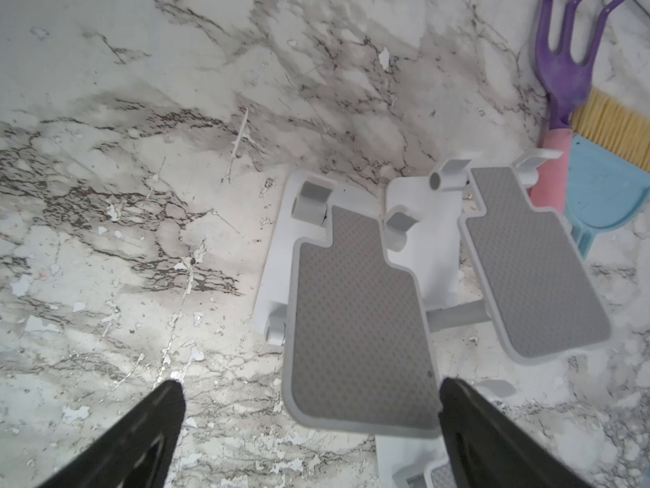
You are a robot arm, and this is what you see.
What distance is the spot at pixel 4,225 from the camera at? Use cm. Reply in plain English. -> The estimated depth of the spot at pixel 4,225 from the camera is 14.3 cm.
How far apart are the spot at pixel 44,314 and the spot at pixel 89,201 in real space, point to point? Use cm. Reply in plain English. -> The real-world distance between the spot at pixel 44,314 and the spot at pixel 89,201 is approximately 7.1 cm.
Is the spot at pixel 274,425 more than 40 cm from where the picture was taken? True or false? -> False
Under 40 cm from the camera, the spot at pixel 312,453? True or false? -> True
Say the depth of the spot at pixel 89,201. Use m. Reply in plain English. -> The spot at pixel 89,201 is at a depth of 0.154 m.
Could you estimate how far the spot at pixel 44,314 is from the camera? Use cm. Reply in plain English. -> The distance from the camera to the spot at pixel 44,314 is 15.5 cm.
